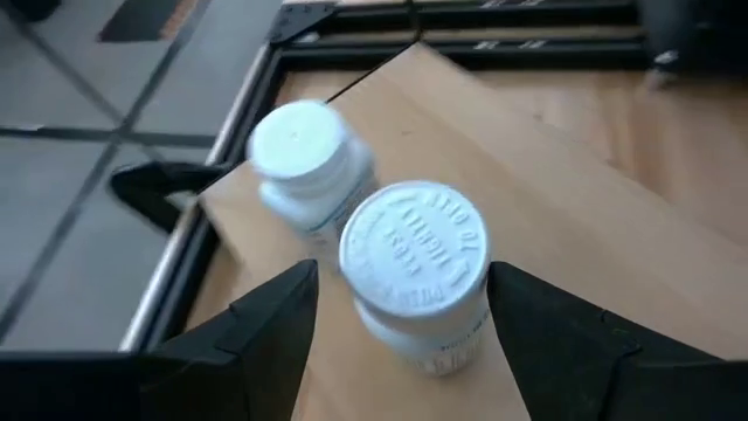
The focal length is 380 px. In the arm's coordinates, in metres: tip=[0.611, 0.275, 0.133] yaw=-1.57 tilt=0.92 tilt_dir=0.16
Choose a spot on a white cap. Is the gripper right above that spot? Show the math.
White cap: pixel (414, 241)
Where the gripper would land: (411, 279)
Offset right in the image ~ 0.003 m
Offset up in the image ~ 0.006 m
Image right, in the arm's axes = (cos(yaw), sin(yaw)) = (cos(-1.57), sin(-1.57)) = (0.001, -1.000)
Image up, in the arm's axes = (-sin(yaw), cos(yaw)) = (1.000, 0.001)
Move = offset right * image right + offset up * image up = 0.003 * (0.001, -1.000) + 0.006 * (1.000, 0.001) = (0.006, -0.003) m
New position = tip + move = (0.611, 0.275) + (0.006, -0.003) = (0.617, 0.272) m
Length of the move = sqrt(0.006**2 + (-0.003)**2) = 0.007 m
Lined up (within 0.02 m)? 0.007 < 0.02, so yes
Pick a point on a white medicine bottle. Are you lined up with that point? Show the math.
White medicine bottle: pixel (310, 157)
Where the gripper would land: (411, 279)
Offset right in the image ~ -0.036 m
Offset up in the image ~ 0.052 m
Image right, in the arm's axes = (cos(yaw), sin(yaw)) = (cos(-1.57), sin(-1.57)) = (0.001, -1.000)
Image up, in the arm's axes = (-sin(yaw), cos(yaw)) = (1.000, 0.001)
Move = offset right * image right + offset up * image up = -0.036 * (0.001, -1.000) + 0.052 * (1.000, 0.001) = (0.052, 0.036) m
New position = tip + move = (0.611, 0.275) + (0.052, 0.036) = (0.663, 0.311) m
Length of the move = sqrt(0.052**2 + 0.036**2) = 0.063 m
Lined up (within 0.02 m)? 0.063 >= 0.02, so no
